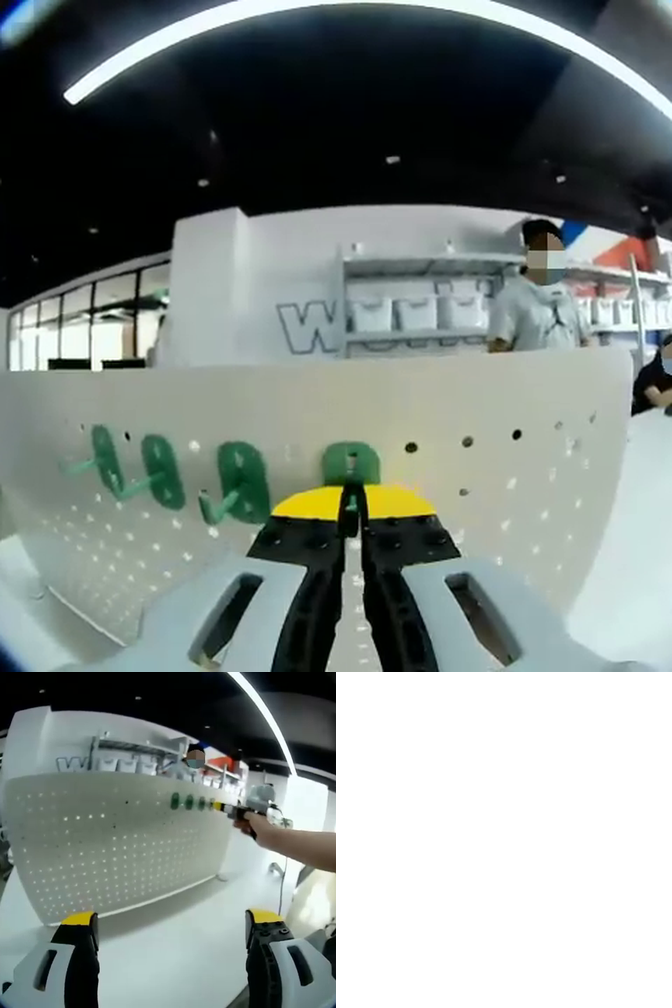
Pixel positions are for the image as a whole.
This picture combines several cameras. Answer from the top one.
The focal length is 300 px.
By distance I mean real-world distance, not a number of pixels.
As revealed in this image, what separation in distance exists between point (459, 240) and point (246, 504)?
9.552 ft

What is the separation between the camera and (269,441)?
12.5cm

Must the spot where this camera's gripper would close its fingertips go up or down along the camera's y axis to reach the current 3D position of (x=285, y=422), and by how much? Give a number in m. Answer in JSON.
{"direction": "up", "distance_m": 0.022}

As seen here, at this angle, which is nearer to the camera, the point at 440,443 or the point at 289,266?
the point at 440,443

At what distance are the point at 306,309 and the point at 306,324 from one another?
5.53 inches

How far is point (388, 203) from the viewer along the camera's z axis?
2673 mm

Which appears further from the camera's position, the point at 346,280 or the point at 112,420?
the point at 346,280

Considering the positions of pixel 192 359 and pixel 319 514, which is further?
pixel 192 359

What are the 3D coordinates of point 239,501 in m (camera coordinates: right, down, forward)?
(-0.049, 0.081, 0.125)

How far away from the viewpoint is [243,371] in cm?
12.9

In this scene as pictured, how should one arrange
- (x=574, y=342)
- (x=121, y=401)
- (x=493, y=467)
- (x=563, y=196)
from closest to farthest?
(x=493, y=467)
(x=121, y=401)
(x=574, y=342)
(x=563, y=196)

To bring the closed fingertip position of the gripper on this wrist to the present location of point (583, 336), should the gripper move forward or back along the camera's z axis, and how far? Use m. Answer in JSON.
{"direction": "forward", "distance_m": 0.919}

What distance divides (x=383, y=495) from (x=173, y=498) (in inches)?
4.63

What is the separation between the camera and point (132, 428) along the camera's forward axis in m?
0.13

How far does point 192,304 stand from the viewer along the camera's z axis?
8.216 ft

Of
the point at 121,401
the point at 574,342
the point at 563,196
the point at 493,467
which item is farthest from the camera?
the point at 563,196

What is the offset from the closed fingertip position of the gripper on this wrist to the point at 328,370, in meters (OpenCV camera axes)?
(-0.022, -0.045, 0.000)

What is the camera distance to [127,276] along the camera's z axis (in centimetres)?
337.8

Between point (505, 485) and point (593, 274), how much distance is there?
3282 millimetres

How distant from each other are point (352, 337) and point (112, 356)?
137.37 inches

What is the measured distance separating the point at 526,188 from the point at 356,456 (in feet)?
10.24

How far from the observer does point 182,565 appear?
0.13 metres

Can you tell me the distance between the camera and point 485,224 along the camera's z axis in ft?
8.36

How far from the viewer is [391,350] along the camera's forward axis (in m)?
2.50

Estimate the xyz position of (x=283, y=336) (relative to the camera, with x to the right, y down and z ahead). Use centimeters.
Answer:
(-47.8, 0.5, 267.8)

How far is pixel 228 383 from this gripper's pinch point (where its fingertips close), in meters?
0.08

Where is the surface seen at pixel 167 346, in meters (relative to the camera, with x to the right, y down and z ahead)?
(-1.514, 0.081, 2.357)
